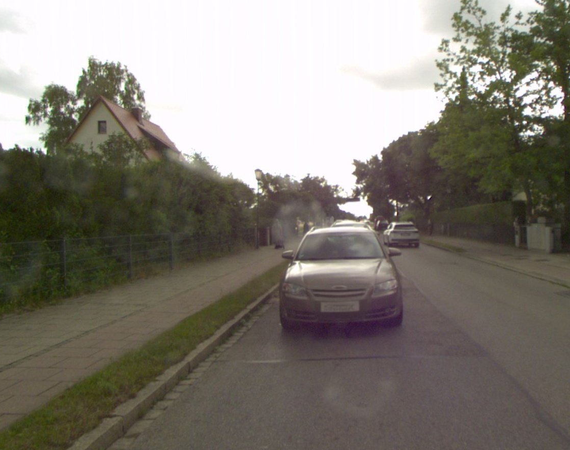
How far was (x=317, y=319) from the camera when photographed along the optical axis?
18.9 feet

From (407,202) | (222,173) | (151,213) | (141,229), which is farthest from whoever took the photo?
(407,202)

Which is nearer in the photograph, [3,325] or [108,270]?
[3,325]

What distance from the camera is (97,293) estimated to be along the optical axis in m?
9.93

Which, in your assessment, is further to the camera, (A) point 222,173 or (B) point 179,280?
(A) point 222,173

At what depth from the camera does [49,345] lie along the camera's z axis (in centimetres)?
634

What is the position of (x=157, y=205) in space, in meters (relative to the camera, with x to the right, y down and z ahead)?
(-3.79, -0.61, 14.94)

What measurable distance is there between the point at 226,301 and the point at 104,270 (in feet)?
9.43

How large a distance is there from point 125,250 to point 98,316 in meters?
3.36

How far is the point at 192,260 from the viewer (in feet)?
50.9

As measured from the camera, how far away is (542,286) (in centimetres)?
1050

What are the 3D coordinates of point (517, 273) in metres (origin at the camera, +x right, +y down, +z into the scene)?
(7.00, 1.44, 13.01)

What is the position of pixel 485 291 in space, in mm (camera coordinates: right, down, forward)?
(4596, 1508, 9949)

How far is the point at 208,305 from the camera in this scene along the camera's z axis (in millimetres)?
8958

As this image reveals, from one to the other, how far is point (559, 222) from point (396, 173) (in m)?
28.6

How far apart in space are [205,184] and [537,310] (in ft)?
40.8

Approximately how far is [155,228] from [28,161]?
4457 mm

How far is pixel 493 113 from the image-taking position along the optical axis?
18809 millimetres

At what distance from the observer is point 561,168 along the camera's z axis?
1833 centimetres

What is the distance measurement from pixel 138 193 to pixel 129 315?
5239mm

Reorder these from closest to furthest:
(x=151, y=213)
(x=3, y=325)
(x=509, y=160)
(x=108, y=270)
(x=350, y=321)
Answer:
1. (x=350, y=321)
2. (x=3, y=325)
3. (x=108, y=270)
4. (x=151, y=213)
5. (x=509, y=160)

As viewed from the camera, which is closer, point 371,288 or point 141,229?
point 371,288

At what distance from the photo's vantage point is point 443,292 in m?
10.0
